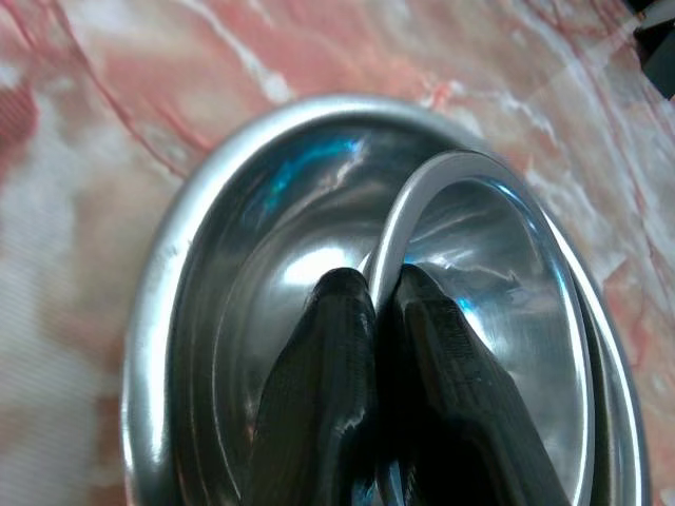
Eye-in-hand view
Can you tell how far the wider dish at column 159, row 316 is from the camera in cm? Somewhere near 9.8 cm.
Can you tell how far the spot at pixel column 177, row 86 is from the camera in cm? Somewhere near 15.2 cm.
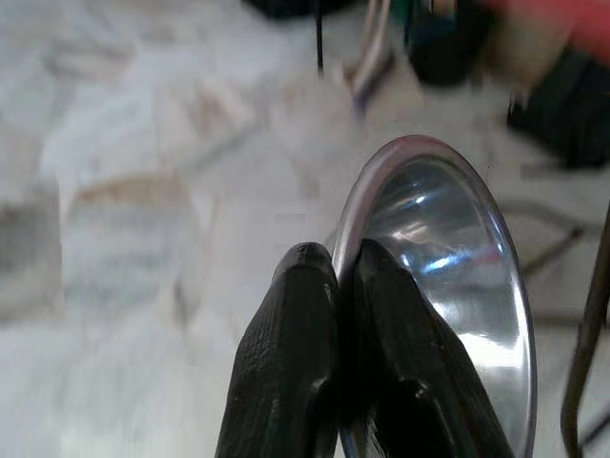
Can you tell how far the spot at pixel column 49, row 185 is from the camera in cm? Somewhere near 105.4 cm.
Can you tell how far the spot at pixel column 55, row 281 is from the camera in cm? Somewhere near 89.2 cm.
